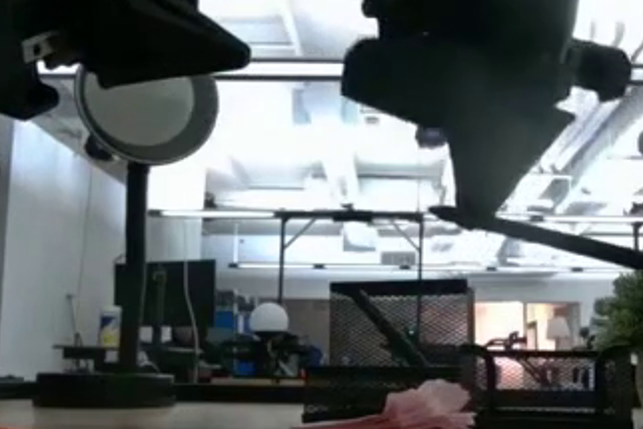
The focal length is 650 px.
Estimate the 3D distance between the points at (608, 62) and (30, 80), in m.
0.308
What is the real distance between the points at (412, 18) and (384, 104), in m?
0.083
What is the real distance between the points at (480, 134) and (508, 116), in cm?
2.7
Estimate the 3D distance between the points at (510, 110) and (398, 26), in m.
0.083
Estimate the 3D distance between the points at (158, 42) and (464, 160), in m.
0.180
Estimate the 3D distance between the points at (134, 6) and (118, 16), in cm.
1.2
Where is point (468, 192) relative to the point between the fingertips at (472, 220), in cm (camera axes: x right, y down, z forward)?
-0.4, -1.3, -1.8
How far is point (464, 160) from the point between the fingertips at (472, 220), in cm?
4.1
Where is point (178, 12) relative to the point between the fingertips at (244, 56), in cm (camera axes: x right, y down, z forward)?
-3.7, -2.4, -0.1
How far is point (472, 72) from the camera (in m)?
0.278
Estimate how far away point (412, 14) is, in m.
0.336
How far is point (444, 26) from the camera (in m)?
0.327
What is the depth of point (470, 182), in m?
0.365
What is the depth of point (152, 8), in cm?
35.1
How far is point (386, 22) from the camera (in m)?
0.342
